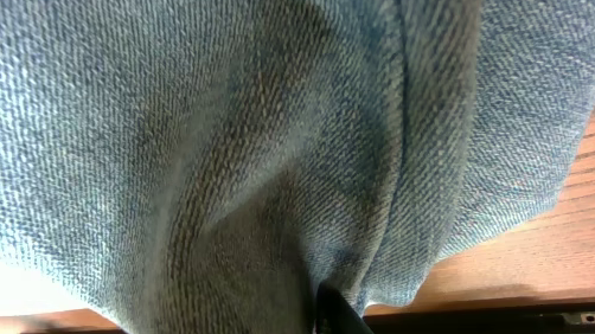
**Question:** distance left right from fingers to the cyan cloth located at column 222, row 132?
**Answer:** The horizontal offset in the image from the tool tip to the cyan cloth located at column 222, row 132 is 1.2 centimetres left.

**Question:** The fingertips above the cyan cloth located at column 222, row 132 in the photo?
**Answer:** No.

